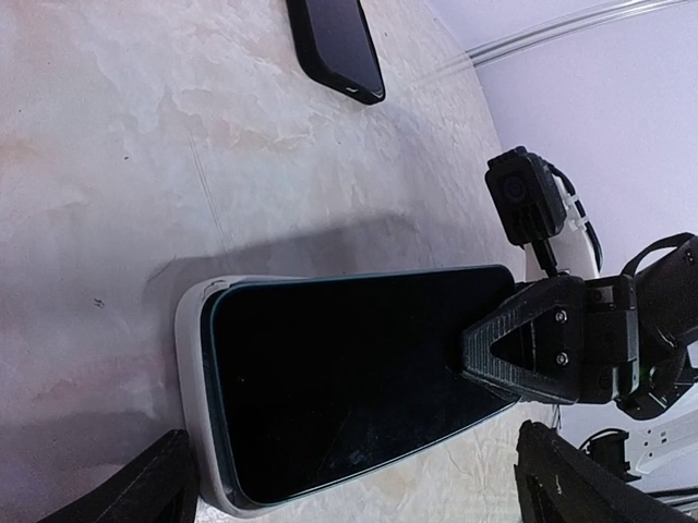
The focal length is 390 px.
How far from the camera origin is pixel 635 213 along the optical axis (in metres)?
0.57

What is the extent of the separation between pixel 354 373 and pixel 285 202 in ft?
0.25

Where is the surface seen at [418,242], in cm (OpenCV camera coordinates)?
(4.5, -1.3, 25.4)

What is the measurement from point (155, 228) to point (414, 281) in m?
0.09

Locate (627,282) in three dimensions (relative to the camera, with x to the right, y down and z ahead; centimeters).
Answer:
(14.5, 1.1, 16.5)

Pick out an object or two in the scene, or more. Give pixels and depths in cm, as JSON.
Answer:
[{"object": "phone", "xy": [349, 381], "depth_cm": 12.2}, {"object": "case", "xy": [194, 361], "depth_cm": 10.0}]

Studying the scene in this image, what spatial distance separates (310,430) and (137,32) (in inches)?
5.90

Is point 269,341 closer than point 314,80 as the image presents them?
Yes

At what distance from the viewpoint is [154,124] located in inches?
4.35

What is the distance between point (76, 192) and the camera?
0.284ft

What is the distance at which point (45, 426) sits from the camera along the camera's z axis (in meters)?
0.07

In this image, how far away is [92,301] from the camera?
0.281 ft

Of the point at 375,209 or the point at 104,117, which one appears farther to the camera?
the point at 375,209

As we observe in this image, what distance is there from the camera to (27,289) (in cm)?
7.1

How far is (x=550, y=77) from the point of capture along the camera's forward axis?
649mm

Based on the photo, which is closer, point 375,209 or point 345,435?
point 345,435

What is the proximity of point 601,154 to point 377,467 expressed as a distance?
727mm

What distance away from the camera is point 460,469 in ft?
0.80
